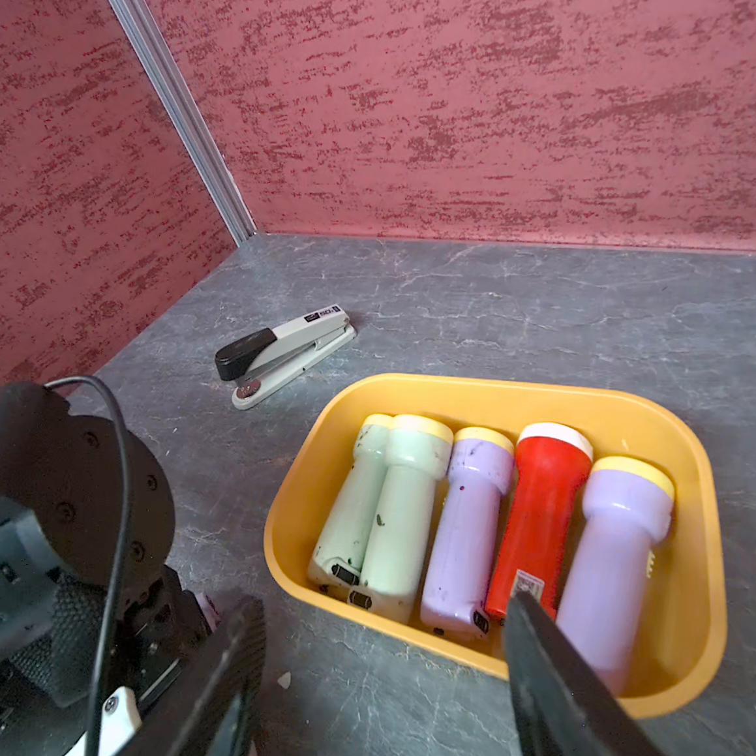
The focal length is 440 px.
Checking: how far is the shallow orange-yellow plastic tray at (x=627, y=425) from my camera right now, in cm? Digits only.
27.5
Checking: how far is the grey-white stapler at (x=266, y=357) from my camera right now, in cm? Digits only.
46.0
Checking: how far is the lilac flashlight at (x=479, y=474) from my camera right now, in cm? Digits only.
29.0
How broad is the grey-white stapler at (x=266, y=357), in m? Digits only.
0.056
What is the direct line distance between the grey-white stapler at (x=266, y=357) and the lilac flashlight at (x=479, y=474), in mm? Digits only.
262
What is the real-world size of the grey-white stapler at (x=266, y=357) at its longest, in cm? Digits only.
14.1
